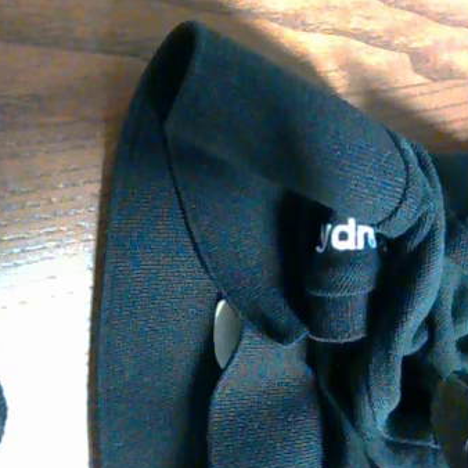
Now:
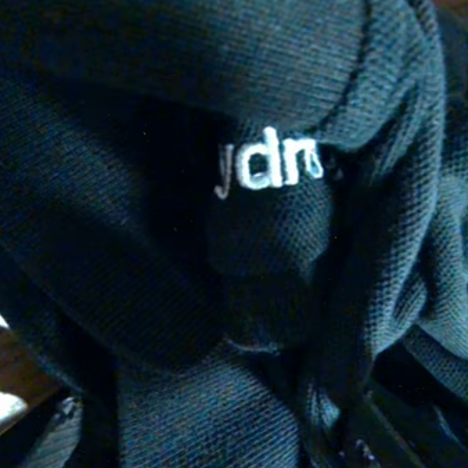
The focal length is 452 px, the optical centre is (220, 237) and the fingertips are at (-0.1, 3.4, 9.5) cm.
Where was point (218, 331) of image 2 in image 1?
[302, 327]
